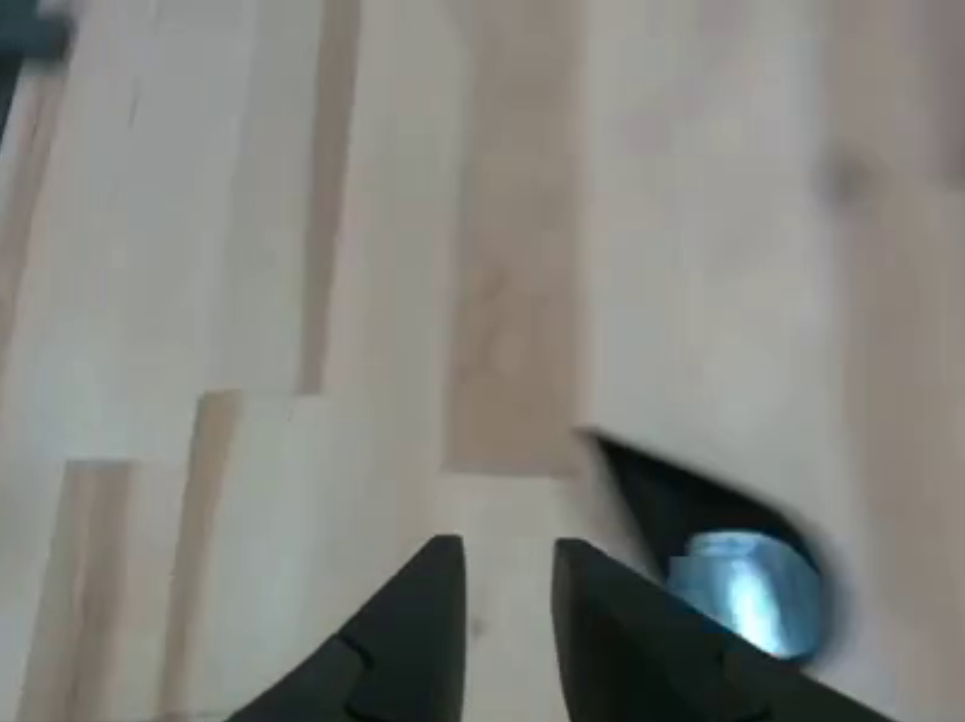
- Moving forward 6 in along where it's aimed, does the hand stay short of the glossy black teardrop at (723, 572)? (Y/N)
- N.
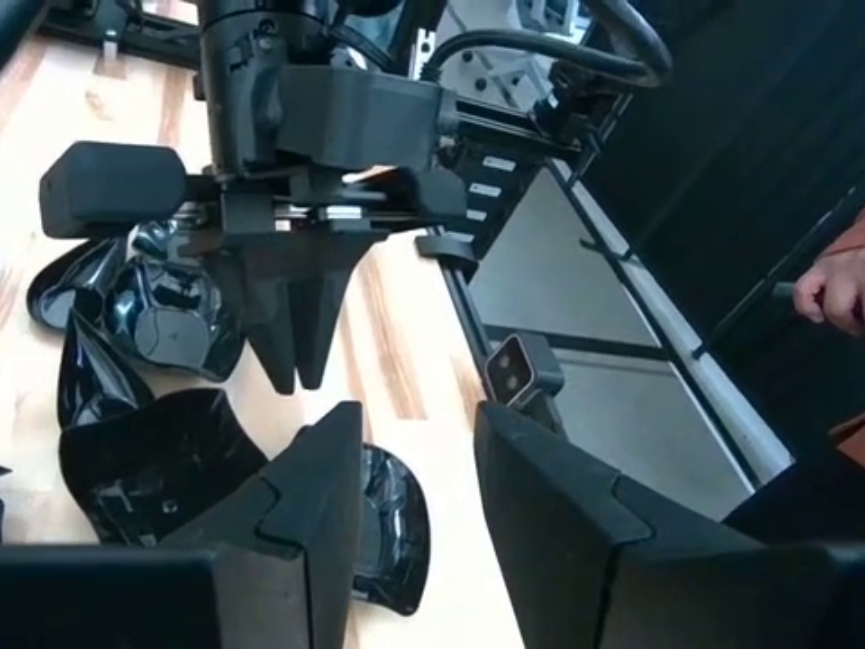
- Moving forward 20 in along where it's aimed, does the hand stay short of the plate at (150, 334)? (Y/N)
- N.
